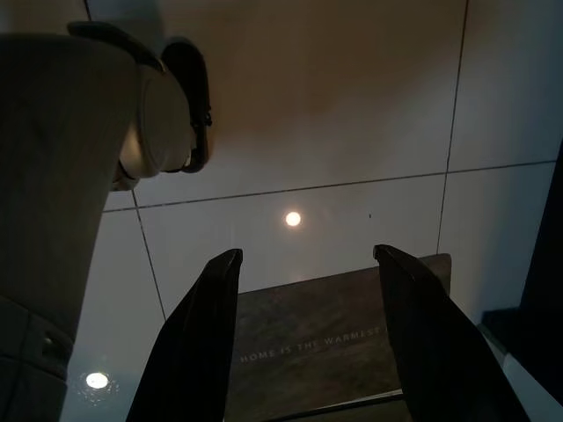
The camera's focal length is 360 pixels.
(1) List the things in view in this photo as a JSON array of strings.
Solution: ["shiny tiled floor", "mat with lettering", "two dark gripper fingers", "caster-like wheel", "large grey curved object", "bright light reflections", "dark object at the right edge"]
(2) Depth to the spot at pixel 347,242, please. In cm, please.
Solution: That's 68.0 cm.
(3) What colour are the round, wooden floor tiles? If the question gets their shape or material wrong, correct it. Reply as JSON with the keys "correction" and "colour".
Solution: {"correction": "The floor tiles are not round or wooden; they are straight-edged, smooth and shiny.", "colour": "pale, whitish or grey in the dim light"}
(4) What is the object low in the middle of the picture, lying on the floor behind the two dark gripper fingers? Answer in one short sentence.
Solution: It is a brownish-grey mat with words printed on it.
